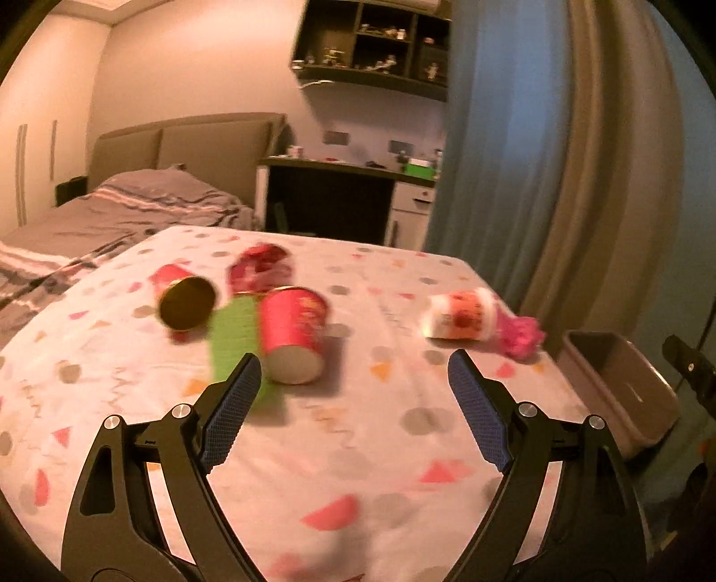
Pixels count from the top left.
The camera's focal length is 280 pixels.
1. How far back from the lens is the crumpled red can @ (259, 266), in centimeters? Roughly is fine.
30 centimeters
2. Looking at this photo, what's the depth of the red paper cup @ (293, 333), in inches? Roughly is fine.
9 inches
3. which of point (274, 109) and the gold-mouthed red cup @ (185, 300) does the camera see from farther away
point (274, 109)
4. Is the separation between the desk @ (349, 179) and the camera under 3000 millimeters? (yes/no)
yes
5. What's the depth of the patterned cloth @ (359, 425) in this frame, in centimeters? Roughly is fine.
20 centimeters
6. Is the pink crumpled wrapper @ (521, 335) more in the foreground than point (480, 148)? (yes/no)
yes
